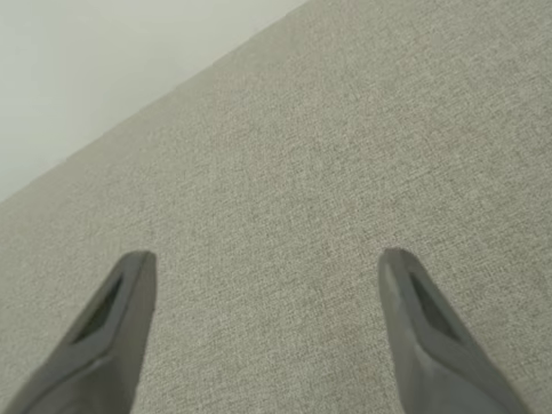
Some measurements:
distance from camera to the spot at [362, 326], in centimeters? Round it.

20 centimeters.

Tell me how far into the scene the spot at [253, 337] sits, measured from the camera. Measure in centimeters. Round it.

22 centimeters.

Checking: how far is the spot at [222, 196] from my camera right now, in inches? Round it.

11 inches.

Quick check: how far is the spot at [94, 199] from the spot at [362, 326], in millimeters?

232 millimeters.

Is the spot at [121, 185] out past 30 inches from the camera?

No.

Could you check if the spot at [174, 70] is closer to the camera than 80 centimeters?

Yes.

